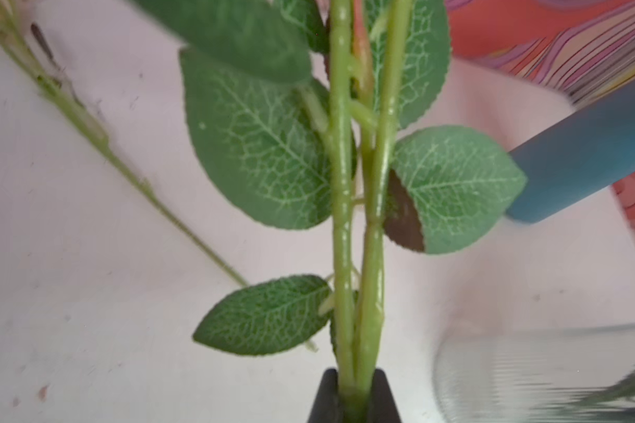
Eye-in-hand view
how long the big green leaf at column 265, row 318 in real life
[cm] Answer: 3.4 centimetres
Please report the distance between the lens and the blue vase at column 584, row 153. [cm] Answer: 39.2 centimetres
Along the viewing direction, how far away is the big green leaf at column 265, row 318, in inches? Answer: 3.8 inches
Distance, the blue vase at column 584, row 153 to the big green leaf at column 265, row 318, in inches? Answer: 16.5 inches
